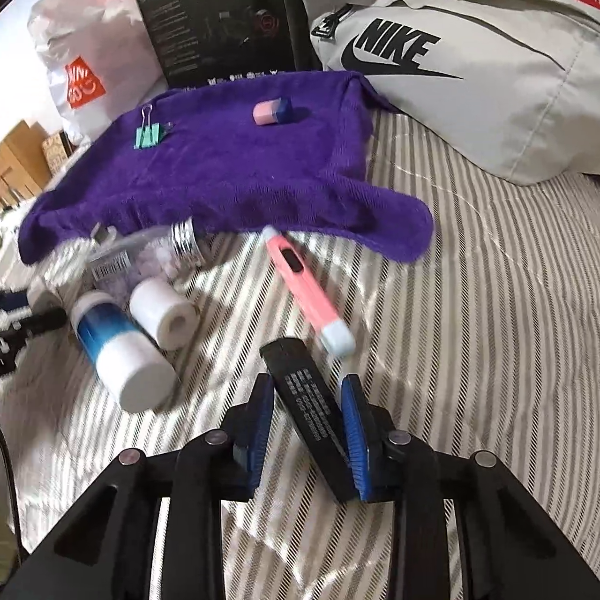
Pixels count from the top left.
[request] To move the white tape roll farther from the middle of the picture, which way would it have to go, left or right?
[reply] Left.
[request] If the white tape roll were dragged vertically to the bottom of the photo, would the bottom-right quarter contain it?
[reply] No.
